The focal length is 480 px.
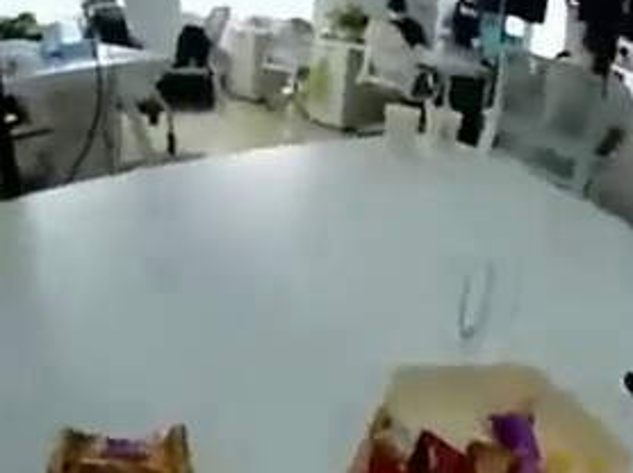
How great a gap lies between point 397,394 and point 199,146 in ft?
10.27

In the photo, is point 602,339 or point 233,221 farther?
point 233,221

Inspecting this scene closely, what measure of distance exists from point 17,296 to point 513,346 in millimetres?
453

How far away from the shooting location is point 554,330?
0.44m

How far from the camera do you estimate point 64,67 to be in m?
1.84

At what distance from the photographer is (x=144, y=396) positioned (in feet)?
0.97

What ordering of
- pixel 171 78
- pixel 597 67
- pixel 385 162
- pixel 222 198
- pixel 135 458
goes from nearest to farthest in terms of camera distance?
pixel 135 458 → pixel 222 198 → pixel 385 162 → pixel 597 67 → pixel 171 78

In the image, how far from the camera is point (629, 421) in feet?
1.08

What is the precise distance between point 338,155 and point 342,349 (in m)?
0.50

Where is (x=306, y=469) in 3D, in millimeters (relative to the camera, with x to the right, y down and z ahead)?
(-3, 138, 264)

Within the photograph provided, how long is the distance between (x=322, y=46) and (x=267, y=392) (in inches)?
155.56

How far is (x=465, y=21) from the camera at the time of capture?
13.315 ft

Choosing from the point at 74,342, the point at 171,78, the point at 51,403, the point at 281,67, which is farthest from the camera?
the point at 281,67

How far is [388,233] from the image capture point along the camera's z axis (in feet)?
1.88

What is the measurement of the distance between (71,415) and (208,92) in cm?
217.2

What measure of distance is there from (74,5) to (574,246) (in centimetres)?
462.5

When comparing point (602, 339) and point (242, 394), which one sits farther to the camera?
point (602, 339)

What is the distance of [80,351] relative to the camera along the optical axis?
0.32 metres

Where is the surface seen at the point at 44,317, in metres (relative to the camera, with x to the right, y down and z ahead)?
(-0.225, 0.063, 0.351)

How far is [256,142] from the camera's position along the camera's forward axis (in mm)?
3459

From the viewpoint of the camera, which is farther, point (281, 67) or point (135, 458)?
point (281, 67)

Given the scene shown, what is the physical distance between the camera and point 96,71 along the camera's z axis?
184.9 cm

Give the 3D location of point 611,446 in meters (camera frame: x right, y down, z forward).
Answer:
(0.218, 0.134, 0.272)
